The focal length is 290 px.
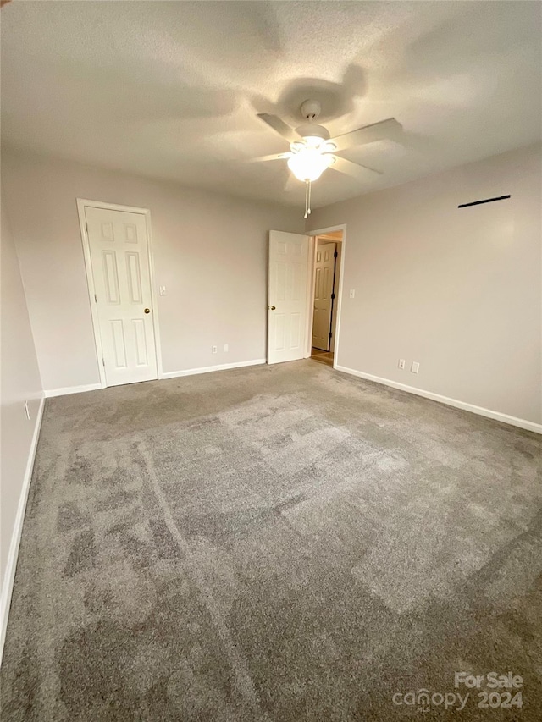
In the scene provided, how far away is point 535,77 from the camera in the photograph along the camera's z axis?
1.71 m

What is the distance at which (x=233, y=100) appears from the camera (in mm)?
1920

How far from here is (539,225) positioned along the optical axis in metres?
2.46

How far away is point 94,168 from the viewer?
306 centimetres

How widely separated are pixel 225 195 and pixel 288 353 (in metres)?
2.52

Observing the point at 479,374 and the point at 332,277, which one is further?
the point at 332,277

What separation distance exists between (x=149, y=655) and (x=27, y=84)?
306 cm

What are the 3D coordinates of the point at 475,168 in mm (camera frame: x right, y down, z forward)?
(1976, -1858, 2771)

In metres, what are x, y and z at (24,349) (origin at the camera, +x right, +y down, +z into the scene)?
(-2.09, -0.10, 2.43)

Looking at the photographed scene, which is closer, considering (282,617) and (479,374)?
(282,617)

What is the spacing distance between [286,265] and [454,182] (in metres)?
2.28

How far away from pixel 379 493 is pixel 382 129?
223cm

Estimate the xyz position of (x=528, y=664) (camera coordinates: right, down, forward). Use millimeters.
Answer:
(890, 1049, 993)

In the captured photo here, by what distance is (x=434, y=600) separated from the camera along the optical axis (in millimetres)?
1192

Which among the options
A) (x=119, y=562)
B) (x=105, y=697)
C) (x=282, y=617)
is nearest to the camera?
(x=105, y=697)

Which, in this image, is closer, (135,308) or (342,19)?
(342,19)

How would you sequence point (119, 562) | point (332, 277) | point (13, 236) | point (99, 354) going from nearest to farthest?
point (119, 562)
point (13, 236)
point (99, 354)
point (332, 277)

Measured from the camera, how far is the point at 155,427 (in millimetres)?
2605

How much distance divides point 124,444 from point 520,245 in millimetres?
3831

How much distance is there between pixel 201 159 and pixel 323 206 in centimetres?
223

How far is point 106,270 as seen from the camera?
10.8 feet

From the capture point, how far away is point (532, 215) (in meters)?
2.48

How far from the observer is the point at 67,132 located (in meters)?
2.35
